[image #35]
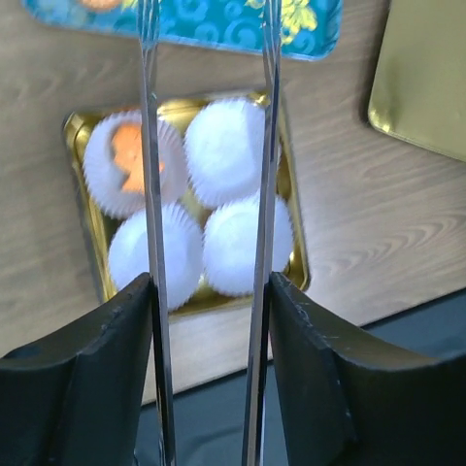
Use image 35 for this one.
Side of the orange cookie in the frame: left.
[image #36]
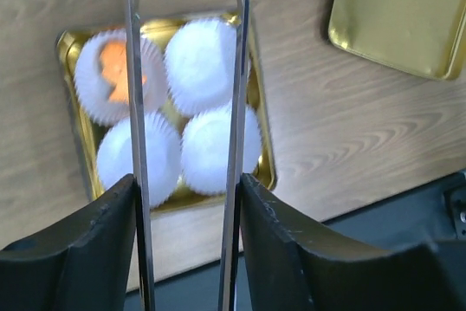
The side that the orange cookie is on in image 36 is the left.
